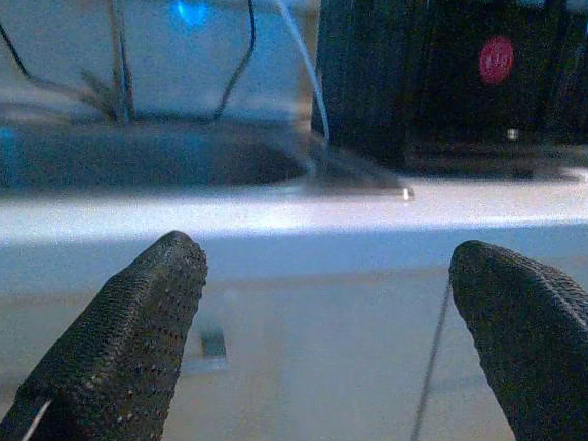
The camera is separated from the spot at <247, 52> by 27.7 in.
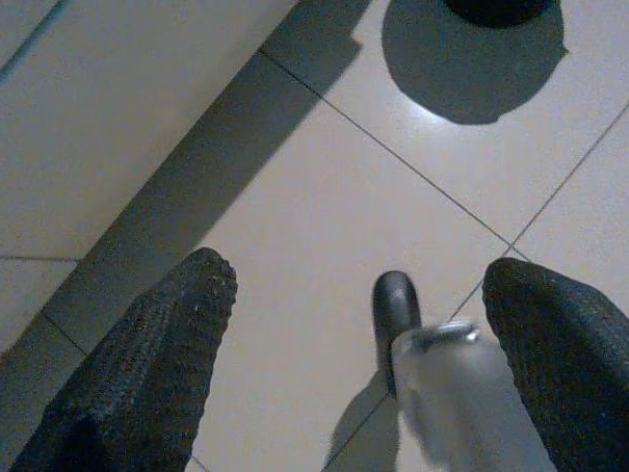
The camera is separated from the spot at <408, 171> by 25.6 in.
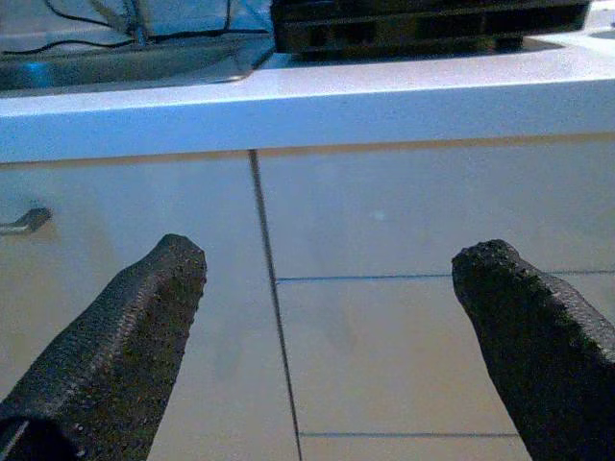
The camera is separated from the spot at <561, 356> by 2.6 in.
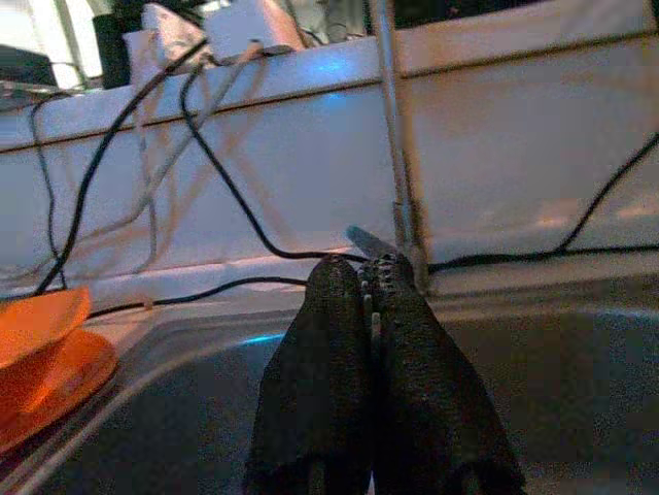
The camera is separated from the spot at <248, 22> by 13.5 in.
